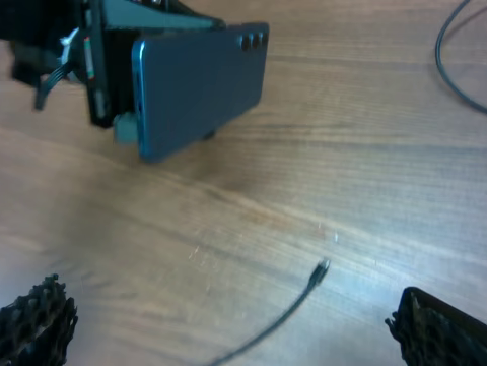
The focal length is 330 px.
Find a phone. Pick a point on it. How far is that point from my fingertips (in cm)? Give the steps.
Where the fingertips would meet: at (238, 302), depth ~ 9.5 cm
Phone: at (198, 69), depth ~ 21.6 cm
Forward = object depth - fingertip depth = 21.6 - 9.5 = 12.1 cm
Right of the fingertips ~ -2.7 cm
Down from the fingertips ~ -10.8 cm
Straight-line distance = sqrt(forward**2 + right**2 + down**2) = sqrt(12.1**2 + (-2.7)**2 + (-10.8)**2) = 16.4 cm
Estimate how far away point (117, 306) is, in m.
0.426
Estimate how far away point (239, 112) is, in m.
0.279
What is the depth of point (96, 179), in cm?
51.2
